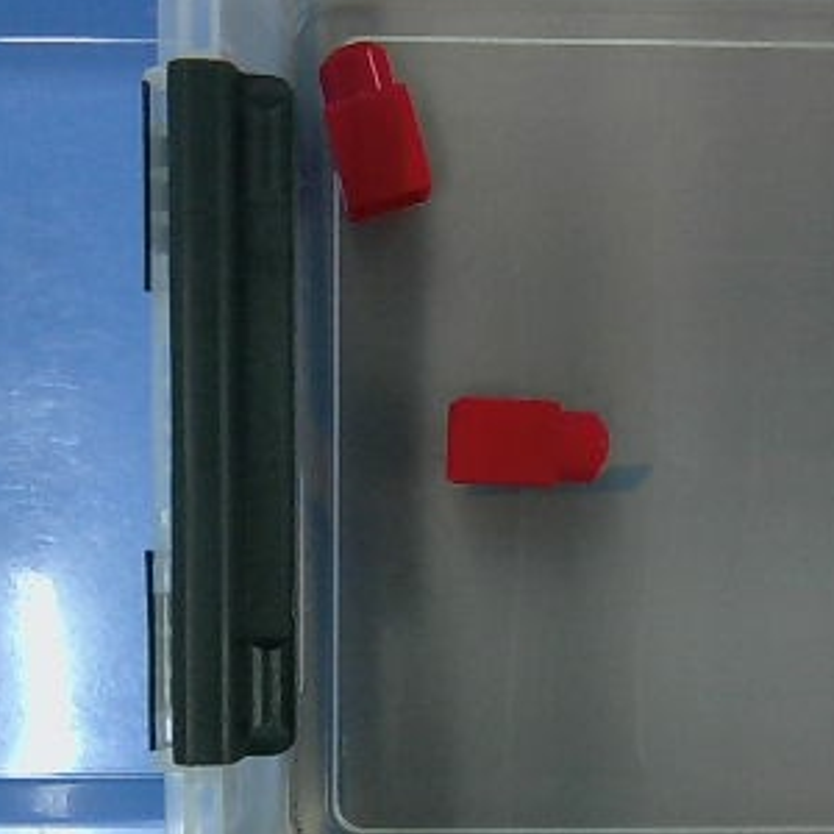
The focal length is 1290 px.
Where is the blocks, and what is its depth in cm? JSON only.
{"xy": [526, 440], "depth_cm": 46.1}
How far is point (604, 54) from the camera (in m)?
0.488
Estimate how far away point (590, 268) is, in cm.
49.4
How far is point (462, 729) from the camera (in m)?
0.508
